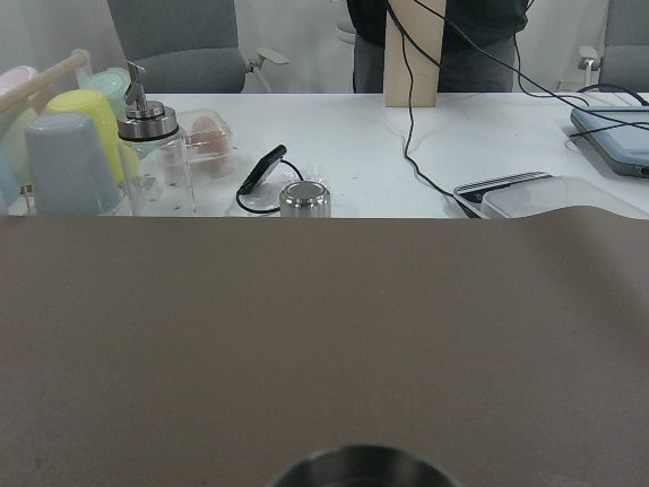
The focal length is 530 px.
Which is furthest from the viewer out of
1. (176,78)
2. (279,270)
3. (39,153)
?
(176,78)

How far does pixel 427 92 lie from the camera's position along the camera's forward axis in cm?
96.6

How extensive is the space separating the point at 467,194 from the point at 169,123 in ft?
1.175

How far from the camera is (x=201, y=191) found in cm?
70.1

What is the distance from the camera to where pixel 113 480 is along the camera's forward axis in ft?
0.765

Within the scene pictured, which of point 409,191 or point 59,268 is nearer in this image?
point 59,268

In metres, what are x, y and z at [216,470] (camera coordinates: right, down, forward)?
(-0.049, 0.102, 0.237)

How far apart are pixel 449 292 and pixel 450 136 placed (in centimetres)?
56.9

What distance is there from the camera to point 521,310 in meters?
0.328

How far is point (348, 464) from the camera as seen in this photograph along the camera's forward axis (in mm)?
239

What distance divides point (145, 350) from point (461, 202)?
0.440m

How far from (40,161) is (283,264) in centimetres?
25.0

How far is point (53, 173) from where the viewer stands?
0.463m

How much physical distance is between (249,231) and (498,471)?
251 mm

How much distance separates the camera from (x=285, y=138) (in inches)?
33.75

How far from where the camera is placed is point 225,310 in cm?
33.2

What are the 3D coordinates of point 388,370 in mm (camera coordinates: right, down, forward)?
(35, 69, 287)

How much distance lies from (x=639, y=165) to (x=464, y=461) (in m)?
0.625

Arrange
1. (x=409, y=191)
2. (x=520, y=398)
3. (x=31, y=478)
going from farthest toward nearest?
(x=409, y=191) → (x=520, y=398) → (x=31, y=478)

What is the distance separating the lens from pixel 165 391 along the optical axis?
0.277 m

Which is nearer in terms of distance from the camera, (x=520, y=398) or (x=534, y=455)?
(x=534, y=455)

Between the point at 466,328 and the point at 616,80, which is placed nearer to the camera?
the point at 466,328

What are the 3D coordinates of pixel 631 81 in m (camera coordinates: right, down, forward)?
(1.140, -0.601, 1.940)
